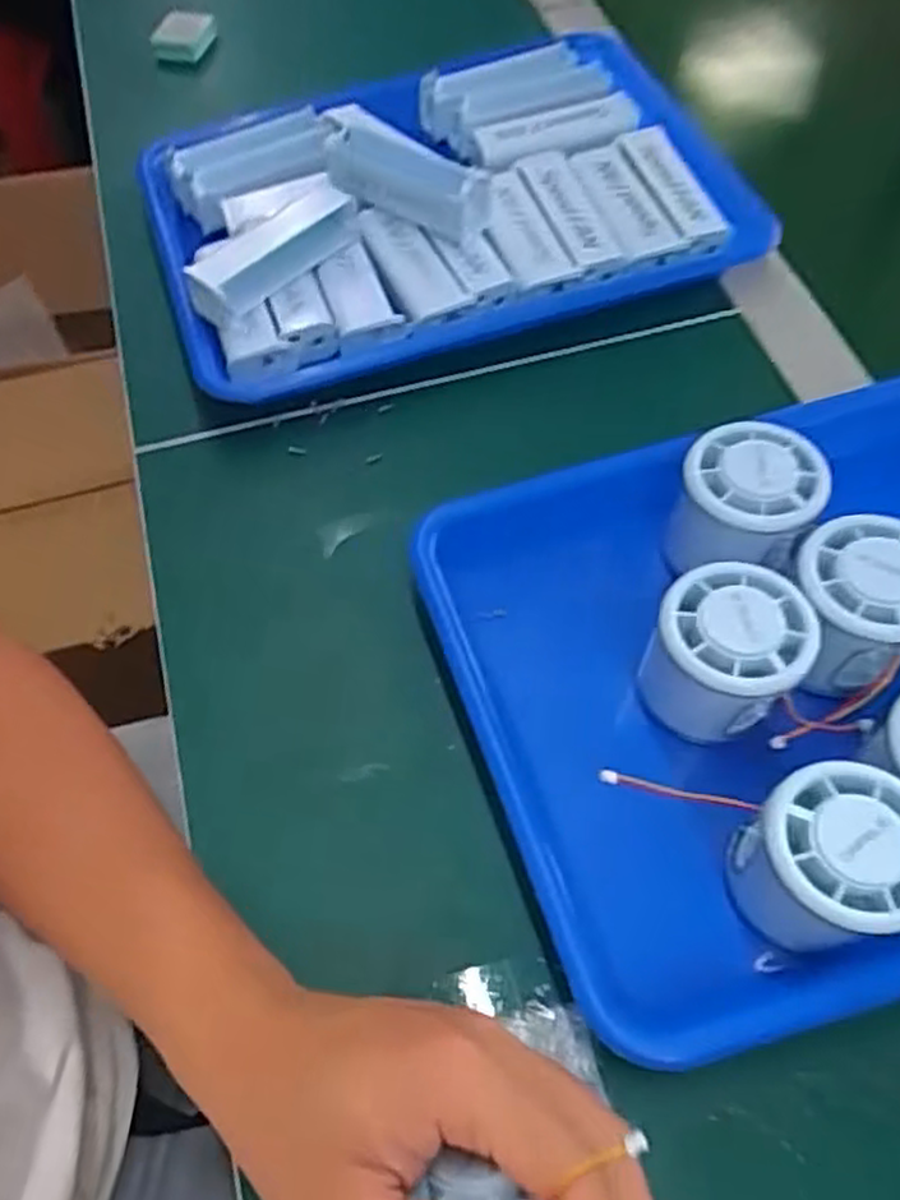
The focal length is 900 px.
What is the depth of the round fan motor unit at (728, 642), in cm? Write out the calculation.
Edge pixels: (643, 653), (819, 652)
Physical span ≈ 7.2 cm
Apparent span = √((819 - 643)² + (653 - 652)²) = 176 px
Distance from the camera = focal length × physical span / apparent span = 900 × 7.2 / 176 = 36.8 cm
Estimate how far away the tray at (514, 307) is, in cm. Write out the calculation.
Edge pixels: (169, 307), (719, 147)
Physical span ≈ 35.1 cm
Apparent span = √((719 - 169)² + (307 - 147)²) = 573 px
Distance from the camera = focal length × physical span / apparent span = 900 × 35.1 / 573 = 55.1 cm
